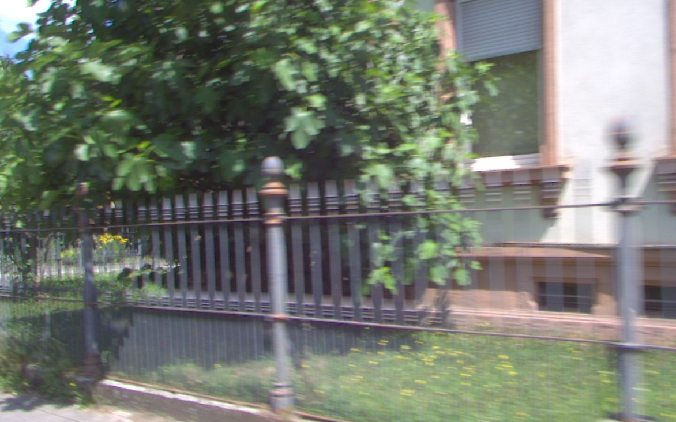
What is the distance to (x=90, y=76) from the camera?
385 centimetres

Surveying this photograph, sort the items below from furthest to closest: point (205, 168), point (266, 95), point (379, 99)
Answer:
point (379, 99) > point (205, 168) > point (266, 95)

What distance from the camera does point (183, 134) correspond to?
4.64 m

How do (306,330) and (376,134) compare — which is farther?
(306,330)

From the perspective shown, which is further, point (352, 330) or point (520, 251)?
point (352, 330)

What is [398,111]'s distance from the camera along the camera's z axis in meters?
5.71

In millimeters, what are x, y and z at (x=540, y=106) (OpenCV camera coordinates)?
(2222, -1110, 6058)

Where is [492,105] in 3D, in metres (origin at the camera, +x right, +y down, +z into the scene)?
(1.70, -1.11, 6.13)

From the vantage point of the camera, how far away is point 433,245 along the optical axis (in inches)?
185

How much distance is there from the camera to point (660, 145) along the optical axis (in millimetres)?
4982

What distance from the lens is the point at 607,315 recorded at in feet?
17.1

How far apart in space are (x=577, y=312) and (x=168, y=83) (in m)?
4.25

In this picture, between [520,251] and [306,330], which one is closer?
[520,251]

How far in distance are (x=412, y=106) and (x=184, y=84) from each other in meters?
1.86

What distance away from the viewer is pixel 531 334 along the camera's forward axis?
219 inches

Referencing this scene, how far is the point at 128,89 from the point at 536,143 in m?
4.08

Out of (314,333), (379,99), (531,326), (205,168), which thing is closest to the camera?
(205,168)

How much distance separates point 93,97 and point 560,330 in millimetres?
4383

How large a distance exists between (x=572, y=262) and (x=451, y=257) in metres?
1.45

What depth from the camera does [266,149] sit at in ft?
14.8

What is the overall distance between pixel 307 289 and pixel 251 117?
2649mm

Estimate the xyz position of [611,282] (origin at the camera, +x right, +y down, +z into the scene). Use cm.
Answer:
(266, 66, 521)

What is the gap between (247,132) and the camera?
5237 millimetres
